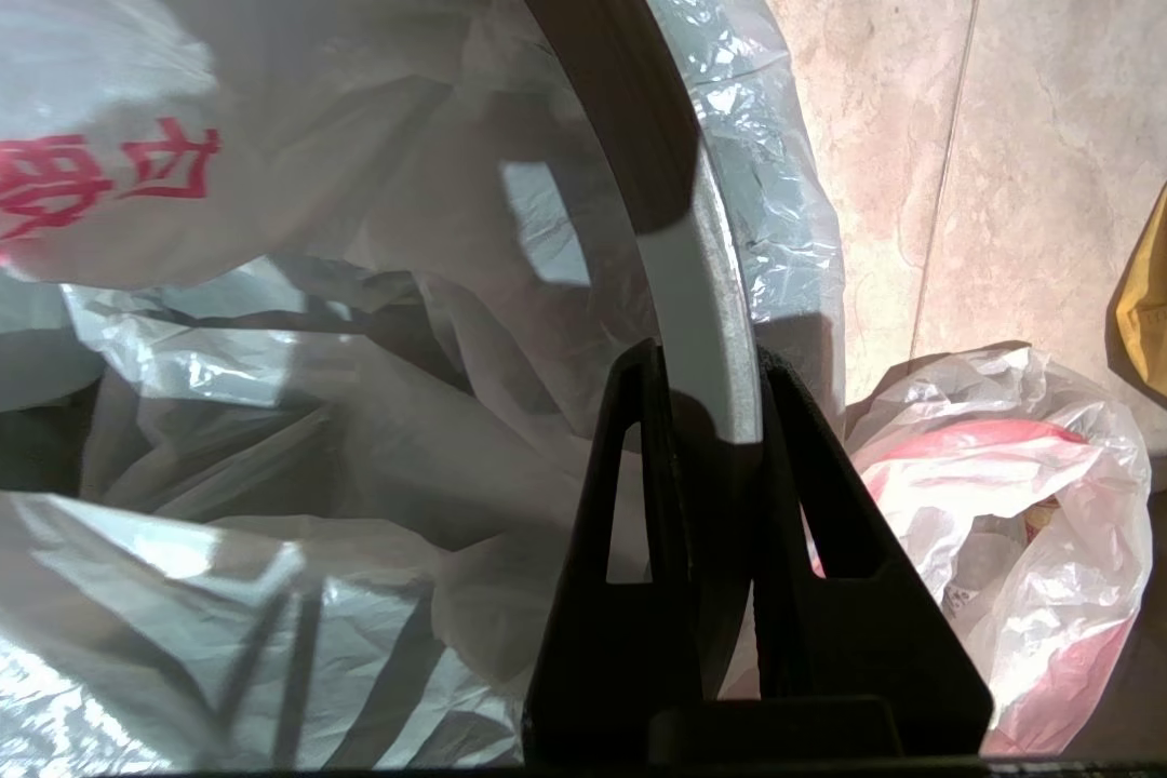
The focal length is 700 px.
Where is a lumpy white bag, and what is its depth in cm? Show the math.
Position in the image: (994, 509)
Edges: (953, 353), (1106, 686)
Apparent span = √((1106 − 953)² + (686 − 353)²) = 366 px
True span ≈ 21.4 cm
Depth = focal length × true span / apparent span = 700 × 21.4 / 366 = 40.9 cm
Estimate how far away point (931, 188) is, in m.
0.437
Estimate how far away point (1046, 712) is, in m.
0.371
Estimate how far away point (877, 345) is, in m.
0.470
